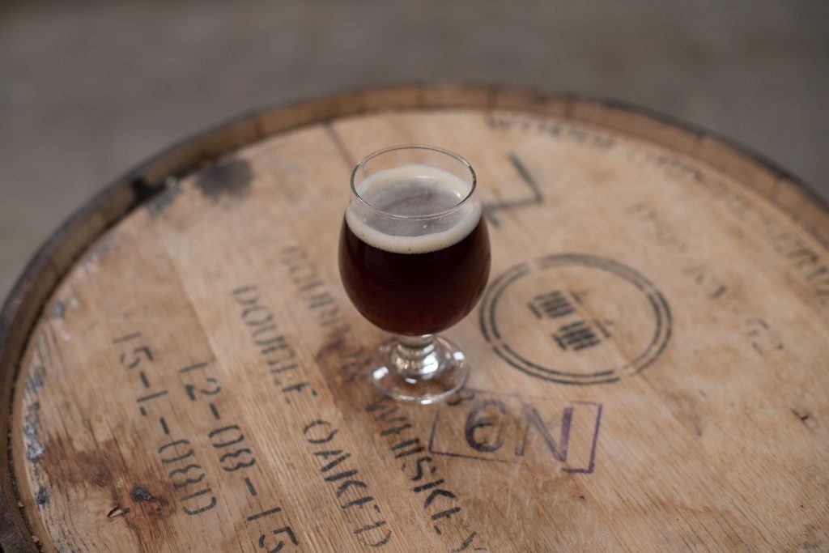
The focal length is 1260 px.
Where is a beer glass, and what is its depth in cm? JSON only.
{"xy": [414, 264], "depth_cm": 66.6}
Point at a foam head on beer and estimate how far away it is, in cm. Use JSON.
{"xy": [414, 210], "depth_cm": 69.4}
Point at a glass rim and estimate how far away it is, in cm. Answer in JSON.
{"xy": [415, 216], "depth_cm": 66.3}
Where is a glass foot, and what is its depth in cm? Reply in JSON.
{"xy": [418, 368], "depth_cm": 74.2}
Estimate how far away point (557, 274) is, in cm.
80.1
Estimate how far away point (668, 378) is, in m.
0.73
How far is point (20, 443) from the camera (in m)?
0.70
